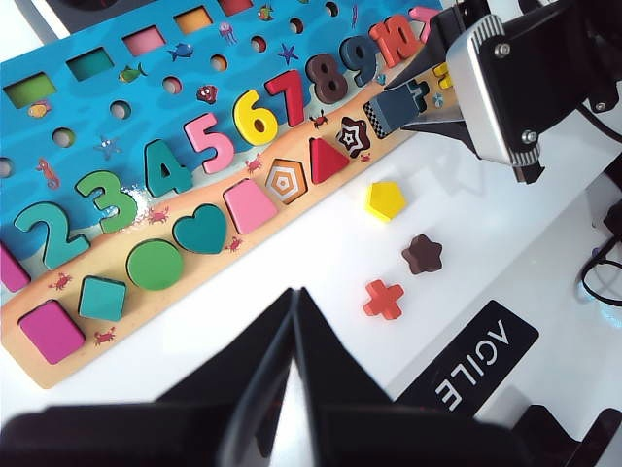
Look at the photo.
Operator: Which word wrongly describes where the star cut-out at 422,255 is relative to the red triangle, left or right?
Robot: left
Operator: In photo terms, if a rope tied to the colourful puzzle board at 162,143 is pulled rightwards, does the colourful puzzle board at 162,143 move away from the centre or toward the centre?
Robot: toward the centre
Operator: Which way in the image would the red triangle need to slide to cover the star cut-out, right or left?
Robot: right
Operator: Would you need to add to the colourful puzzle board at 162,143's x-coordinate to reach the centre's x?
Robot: yes
